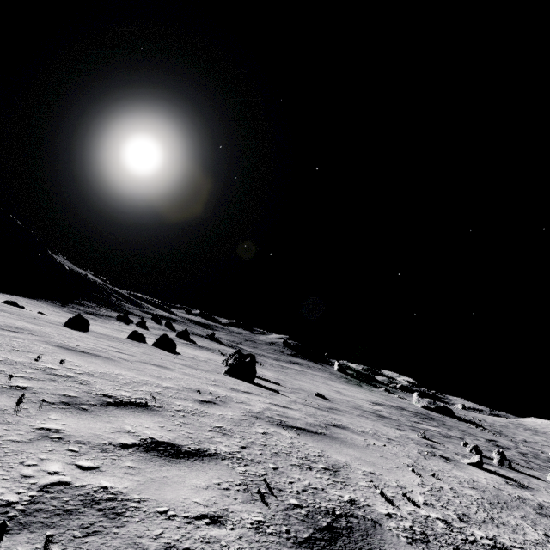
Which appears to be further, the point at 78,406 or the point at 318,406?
the point at 318,406

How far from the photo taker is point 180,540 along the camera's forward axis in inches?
42.9

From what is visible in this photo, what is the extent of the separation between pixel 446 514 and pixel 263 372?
787 inches

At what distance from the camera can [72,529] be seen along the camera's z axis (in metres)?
0.99

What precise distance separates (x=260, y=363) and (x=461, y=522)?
29.1 meters

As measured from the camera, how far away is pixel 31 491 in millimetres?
1127

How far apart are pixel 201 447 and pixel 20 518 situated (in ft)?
4.26

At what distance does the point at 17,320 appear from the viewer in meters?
6.93

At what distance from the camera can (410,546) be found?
1.55m

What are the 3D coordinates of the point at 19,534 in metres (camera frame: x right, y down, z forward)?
(-0.85, 0.86, 0.91)

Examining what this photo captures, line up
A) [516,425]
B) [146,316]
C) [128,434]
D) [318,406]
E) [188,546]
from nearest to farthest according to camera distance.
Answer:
[188,546], [128,434], [318,406], [146,316], [516,425]

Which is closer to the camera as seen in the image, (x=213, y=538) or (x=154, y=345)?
(x=213, y=538)

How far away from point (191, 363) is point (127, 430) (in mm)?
9226

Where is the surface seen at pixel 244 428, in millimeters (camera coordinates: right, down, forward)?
(-339, 1703, 3053)

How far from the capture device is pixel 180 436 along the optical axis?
2248 millimetres

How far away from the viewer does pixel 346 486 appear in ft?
7.19

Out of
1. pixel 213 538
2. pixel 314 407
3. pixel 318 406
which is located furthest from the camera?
pixel 318 406

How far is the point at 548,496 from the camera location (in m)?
4.38

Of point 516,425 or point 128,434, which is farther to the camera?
point 516,425

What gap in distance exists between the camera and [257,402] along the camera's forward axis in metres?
5.17

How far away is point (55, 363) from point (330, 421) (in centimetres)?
481

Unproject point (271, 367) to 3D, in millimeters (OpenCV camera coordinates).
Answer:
(-338, 10372, 30875)

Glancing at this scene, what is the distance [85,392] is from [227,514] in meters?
2.08
